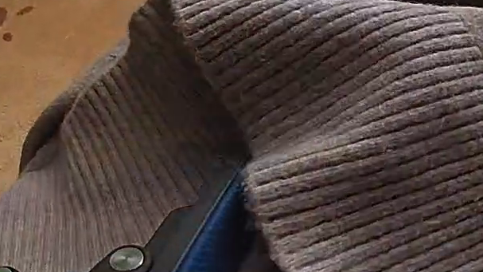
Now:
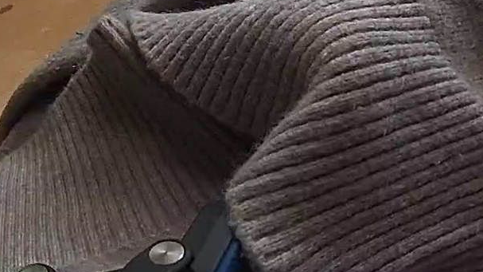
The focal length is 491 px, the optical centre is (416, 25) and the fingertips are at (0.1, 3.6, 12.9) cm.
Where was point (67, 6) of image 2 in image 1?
[91, 11]
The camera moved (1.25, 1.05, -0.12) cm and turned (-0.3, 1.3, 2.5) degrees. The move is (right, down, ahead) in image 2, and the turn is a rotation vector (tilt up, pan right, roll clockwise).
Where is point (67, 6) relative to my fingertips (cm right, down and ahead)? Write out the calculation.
Same point in image 1: (91, 11)
Lens distortion: too large to triangulate
Depth ~ 24.7 cm
Right of the camera ~ -21.6 cm
Down from the camera ~ -1.1 cm
Offset = (right, down, depth) - fingertips = (-21.6, -1.1, 24.7) - (0.1, 3.6, 12.9) = (-21.7, -4.7, 11.8) cm
Would the fingertips close on that exact spot? no
